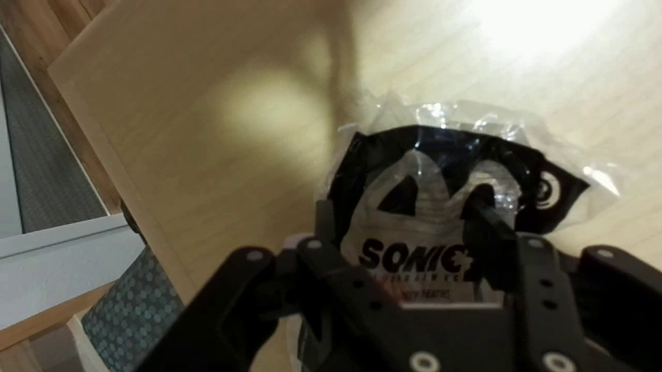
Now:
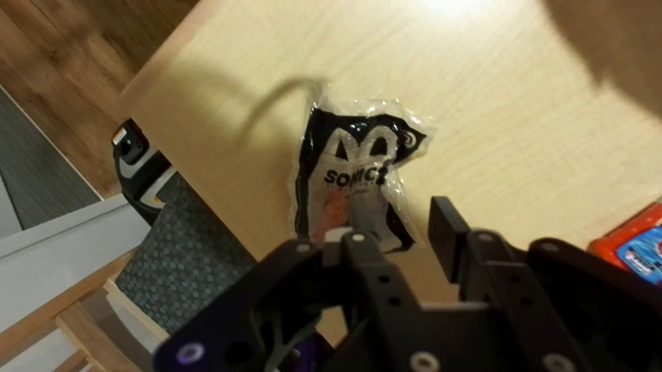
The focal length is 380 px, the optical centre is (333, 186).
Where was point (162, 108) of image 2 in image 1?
[107, 90]
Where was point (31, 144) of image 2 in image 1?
[50, 146]
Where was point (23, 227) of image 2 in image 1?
[23, 232]
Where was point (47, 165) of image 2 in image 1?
[61, 170]
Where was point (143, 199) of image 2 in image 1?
hidden
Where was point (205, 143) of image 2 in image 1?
[164, 157]
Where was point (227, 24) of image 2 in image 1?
out of view
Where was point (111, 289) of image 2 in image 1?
[75, 328]
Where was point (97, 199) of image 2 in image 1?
[103, 213]
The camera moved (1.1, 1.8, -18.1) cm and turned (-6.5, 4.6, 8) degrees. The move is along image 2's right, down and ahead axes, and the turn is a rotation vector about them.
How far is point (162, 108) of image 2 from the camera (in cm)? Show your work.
Same point in image 1: (107, 90)
Lens distortion: small
Corrected for the turn = (107, 90) rotated by (6.5, -4.6, -8) degrees = (40, 74)
Parallax in x = 40 − 162 = -122 px
Pixels from centre = 40 − 333 = -293 px
Depth = (focal length × move right − pixels from centre × move ahead) / parallax = (380 × 1.1 − (-293) × (-18.1)) / (-122) = (418 − 5303.3) / (-122) = -4885.3 / (-122) = 40.0 cm
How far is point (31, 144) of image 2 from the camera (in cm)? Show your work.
Same point in image 1: (50, 146)
Lens distortion: small
Corrected for the turn = (50, 146) rotated by (6.5, -4.6, -8) degrees = (-11, 143)
Parallax in x = -11 − 31 = -42 px
Pixels from centre = -11 − 333 = -344 px
Depth = (focal length × move right − pixels from centre × move ahead) / parallax = (380 × 1.1 − (-344) × (-18.1)) / (-42) = (418 − 6226.4) / (-42) = -5808.4 / (-42) = 138.3 cm
